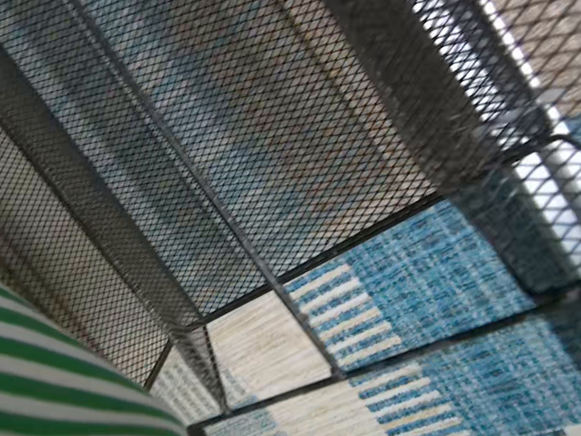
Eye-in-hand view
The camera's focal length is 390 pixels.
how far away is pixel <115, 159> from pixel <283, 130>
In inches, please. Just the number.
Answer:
5.6
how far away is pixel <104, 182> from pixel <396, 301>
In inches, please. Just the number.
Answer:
10.2
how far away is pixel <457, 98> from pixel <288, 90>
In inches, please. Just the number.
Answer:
4.0
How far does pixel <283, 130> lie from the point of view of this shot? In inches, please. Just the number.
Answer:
11.7
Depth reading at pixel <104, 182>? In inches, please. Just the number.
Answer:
12.3
